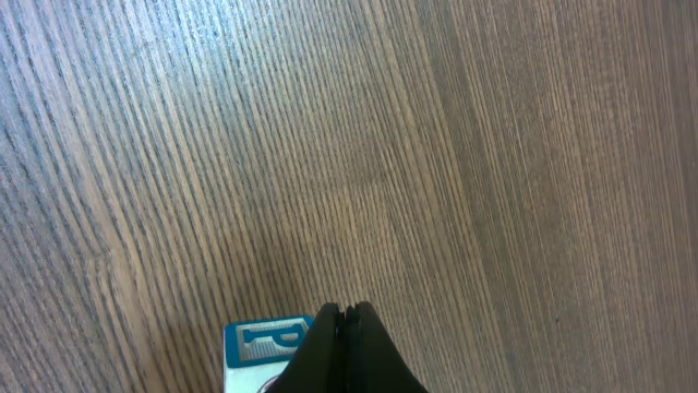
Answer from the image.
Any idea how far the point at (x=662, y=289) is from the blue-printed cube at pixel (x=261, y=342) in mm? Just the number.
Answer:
219
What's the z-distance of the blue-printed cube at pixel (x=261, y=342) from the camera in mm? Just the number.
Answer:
104
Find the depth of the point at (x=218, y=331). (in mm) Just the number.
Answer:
116
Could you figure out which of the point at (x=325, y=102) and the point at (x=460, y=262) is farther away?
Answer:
point at (x=460, y=262)
